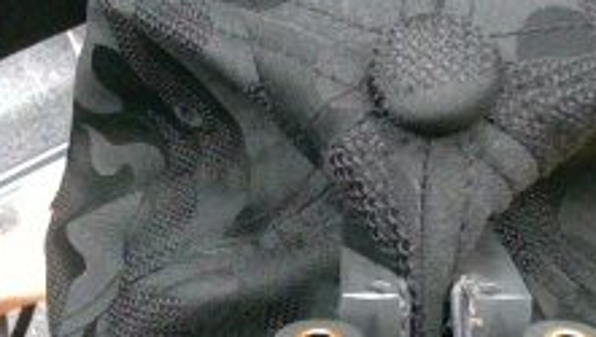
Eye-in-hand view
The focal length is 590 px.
Query: Could you tell me how far apart pixel (262, 195) and pixel (235, 316) really are (mm)?
Result: 24 mm.
Query: depth of pixel (306, 270)
(A) 33 mm
(B) 58 mm
(C) 102 mm
Result: (C) 102 mm
Query: For this image, determine the depth of pixel (138, 149).
(A) 147 mm
(B) 68 mm
(C) 316 mm
Result: (A) 147 mm
Query: how far apart pixel (357, 300) and pixel (508, 31)
(A) 104 mm
(B) 25 mm
(C) 213 mm
(D) 50 mm
Result: (D) 50 mm
Query: For this image, determine the depth of pixel (357, 300).
(A) 82 mm
(B) 129 mm
Result: (A) 82 mm
Query: Out of pixel (262, 195) and pixel (508, 31), which one is the farther away?
(A) pixel (262, 195)
(B) pixel (508, 31)
Result: (A) pixel (262, 195)
Query: Tell me how far into the scene pixel (128, 9) sits, measured from the camera.
(A) 113 mm
(B) 235 mm
Result: (A) 113 mm
